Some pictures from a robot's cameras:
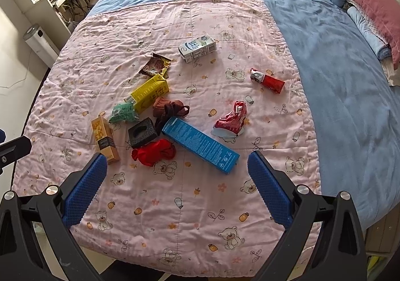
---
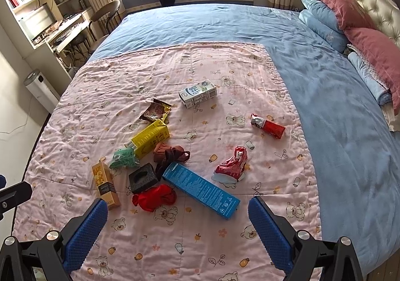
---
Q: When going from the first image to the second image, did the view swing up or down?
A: Up
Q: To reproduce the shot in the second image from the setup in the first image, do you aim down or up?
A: Up
